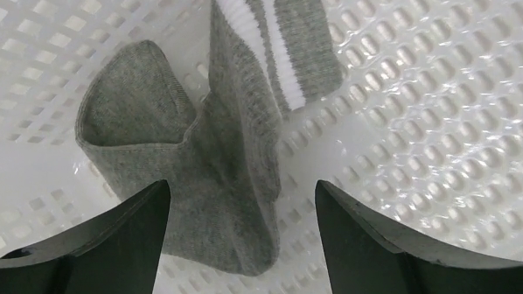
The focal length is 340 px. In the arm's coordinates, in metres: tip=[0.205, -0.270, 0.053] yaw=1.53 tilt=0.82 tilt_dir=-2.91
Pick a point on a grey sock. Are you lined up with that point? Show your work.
Grey sock: pixel (226, 135)
Where the gripper would land, going straight down: (252, 173)
Gap right in the image ≈ -0.016 m
Gap up in the image ≈ 0.018 m
Image right, in the arm's axes = (cos(yaw), sin(yaw)) = (cos(1.53), sin(1.53)) = (0.041, 0.999)
Image up, in the arm's axes = (-sin(yaw), cos(yaw)) = (-0.999, 0.041)
Move = gap right · image right + gap up · image up = -0.016 · (0.041, 0.999) + 0.018 · (-0.999, 0.041) = (-0.019, -0.015) m
New position = tip + move = (0.205, -0.270) + (-0.019, -0.015) = (0.186, -0.285) m
Length of the move = √((-0.019)² + (-0.015)²) = 0.024 m
Lined up (within 0.02 m)? 0.024 ≥ 0.02, so no
